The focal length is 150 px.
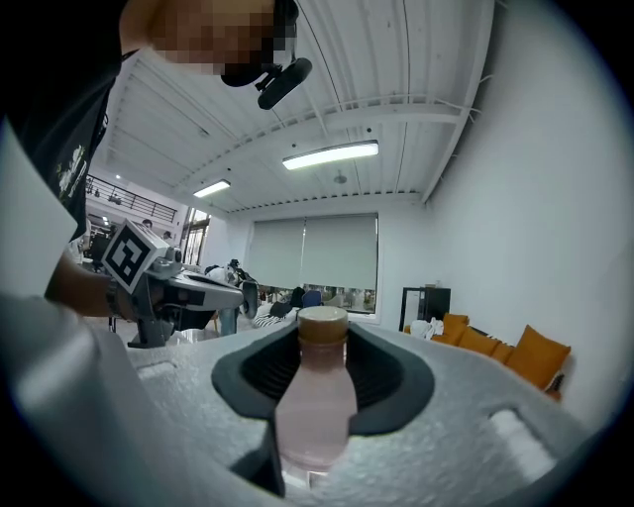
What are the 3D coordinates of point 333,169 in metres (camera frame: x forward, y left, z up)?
(2.450, -0.232, 1.411)

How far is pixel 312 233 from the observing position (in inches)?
148.04

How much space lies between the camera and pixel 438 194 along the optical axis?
7.246 ft

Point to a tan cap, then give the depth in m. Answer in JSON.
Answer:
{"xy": [324, 326], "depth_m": 0.087}

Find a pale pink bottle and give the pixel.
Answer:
[315,401]

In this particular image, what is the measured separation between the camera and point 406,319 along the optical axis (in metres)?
1.90

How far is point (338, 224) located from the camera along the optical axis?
356.9 centimetres

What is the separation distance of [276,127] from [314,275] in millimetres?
3016

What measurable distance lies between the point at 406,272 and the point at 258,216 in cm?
417.4

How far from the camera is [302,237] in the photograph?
382.9cm

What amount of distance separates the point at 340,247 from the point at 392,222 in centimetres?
129.3

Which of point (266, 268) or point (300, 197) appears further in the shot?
point (266, 268)

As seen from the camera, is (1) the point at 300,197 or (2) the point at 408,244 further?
(1) the point at 300,197

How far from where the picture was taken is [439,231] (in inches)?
89.50

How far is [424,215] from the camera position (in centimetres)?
272.6

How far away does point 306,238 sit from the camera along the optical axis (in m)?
3.79

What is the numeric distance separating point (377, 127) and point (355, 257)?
2504mm

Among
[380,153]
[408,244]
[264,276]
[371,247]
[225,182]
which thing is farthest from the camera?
[264,276]

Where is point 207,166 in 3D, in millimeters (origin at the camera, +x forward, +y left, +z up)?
(2217, 2135, 1569)
